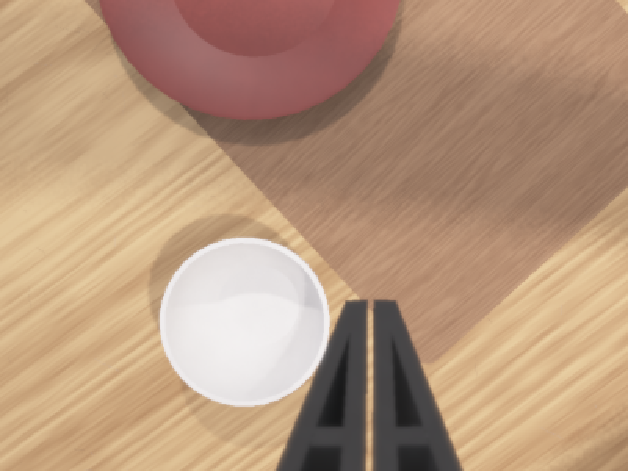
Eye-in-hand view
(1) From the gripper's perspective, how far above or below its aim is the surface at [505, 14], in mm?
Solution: Up 13mm.
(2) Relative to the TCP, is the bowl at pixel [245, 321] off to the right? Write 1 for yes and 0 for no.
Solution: 0
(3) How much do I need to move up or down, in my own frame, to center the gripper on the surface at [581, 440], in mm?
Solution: Down 257mm.
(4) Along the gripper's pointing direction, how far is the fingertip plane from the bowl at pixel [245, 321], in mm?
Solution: ~244mm.
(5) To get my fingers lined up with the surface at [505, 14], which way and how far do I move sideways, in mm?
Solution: Right 88mm.
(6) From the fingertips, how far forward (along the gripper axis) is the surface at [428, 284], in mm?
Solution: ~254mm.
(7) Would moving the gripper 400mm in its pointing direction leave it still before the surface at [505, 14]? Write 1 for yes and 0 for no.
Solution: 0
